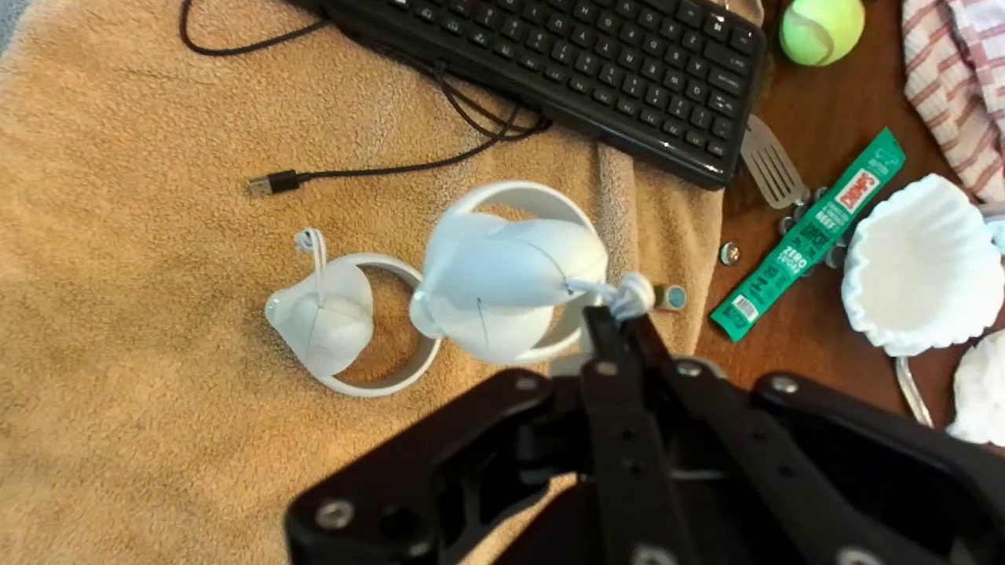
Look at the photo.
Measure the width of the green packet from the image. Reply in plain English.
Something like 1.4 in.
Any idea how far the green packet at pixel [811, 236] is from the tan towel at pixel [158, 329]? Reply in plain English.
Roughly 19.5 in in a straight line.
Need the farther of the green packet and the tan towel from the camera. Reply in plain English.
It would be the green packet.
